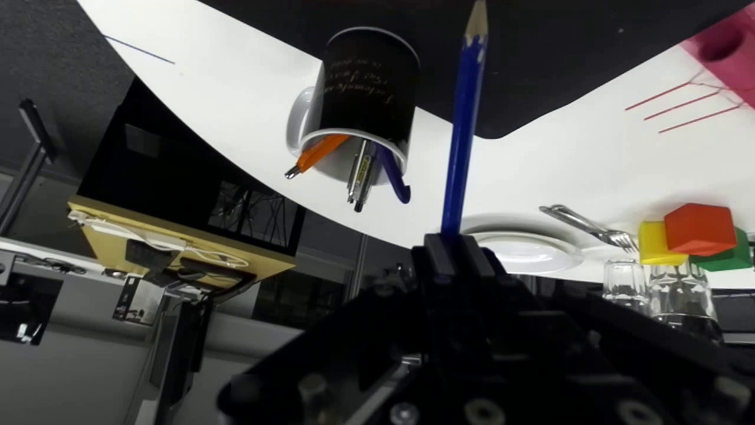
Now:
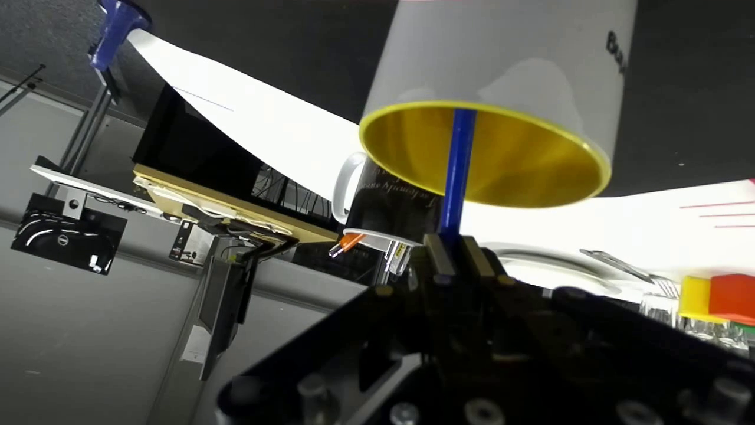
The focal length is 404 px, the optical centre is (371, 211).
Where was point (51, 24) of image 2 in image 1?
out of view
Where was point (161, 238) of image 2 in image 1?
[103, 303]
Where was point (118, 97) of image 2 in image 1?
[53, 156]
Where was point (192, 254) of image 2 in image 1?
[139, 312]
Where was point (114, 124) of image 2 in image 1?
[49, 185]
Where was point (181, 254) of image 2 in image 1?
[127, 312]
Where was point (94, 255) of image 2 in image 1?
[23, 324]
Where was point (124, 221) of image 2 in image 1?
[59, 282]
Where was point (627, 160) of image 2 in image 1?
[572, 40]
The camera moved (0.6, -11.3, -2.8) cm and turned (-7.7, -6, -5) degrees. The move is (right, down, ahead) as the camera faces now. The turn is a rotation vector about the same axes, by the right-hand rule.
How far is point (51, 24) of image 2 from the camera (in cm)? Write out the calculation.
Match in image 1: out of view, so can't triangulate
Estimated depth ≈ 210.9 cm
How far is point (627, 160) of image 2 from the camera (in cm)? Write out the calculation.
Match in image 1: (572, 40)
Lens distortion: small
Without the rotation = (572, 40) rotated by (7.7, 6, 5) degrees = (664, -19)
Disparity in y = -19 - 160 = -179 px
Pixels from centre = -19 - 211 = -230 px
Depth = (focal length × move down - pixels from centre × move ahead) / disparity = (404 × (-11.3) - (-230) × (-2.8)) / (-179) = (-4565.2 - 644) / (-179) = -5209.2 / (-179) = 29.1 cm
